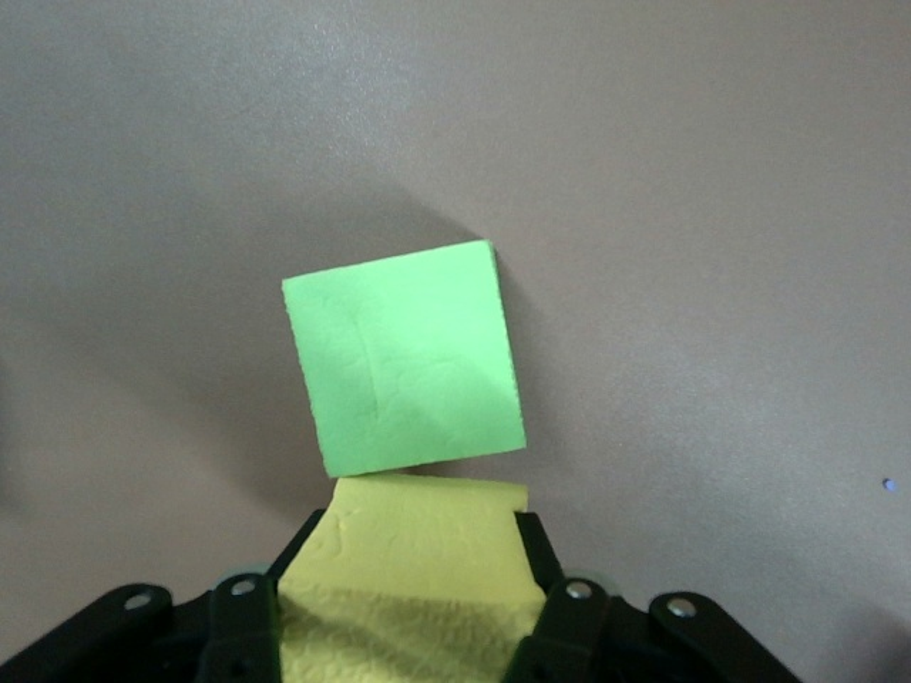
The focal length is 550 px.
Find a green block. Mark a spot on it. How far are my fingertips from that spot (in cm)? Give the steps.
Where the fingertips would meet: at (425, 556), depth ≈ 16.4 cm
Green block: at (403, 356), depth ≈ 15.5 cm
Forward = object depth - fingertip depth = 15.5 - 16.4 = -0.9 cm
Right of the fingertips ≈ -0.5 cm
Down from the fingertips ≈ -6.0 cm
Total distance = √(forward² + right² + down²) = √((-0.9)² + (-0.5)² + (-6.0)²) = 6.1 cm
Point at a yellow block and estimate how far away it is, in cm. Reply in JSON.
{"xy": [413, 562], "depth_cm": 12.4}
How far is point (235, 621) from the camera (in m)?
0.10
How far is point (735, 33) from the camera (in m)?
0.20
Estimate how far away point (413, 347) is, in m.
0.15
